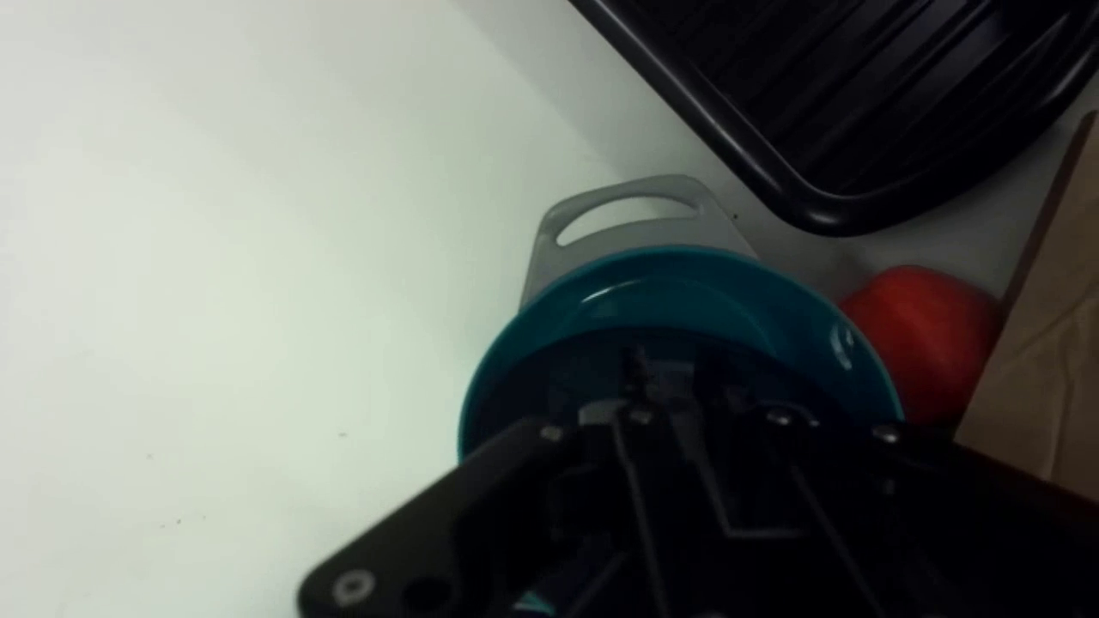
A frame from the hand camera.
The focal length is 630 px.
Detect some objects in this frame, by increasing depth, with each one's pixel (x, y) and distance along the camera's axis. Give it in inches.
1. brown cardboard box: [1034, 408]; 6.0 in
2. red apple: [935, 334]; 7.9 in
3. black tray: [843, 117]; 9.3 in

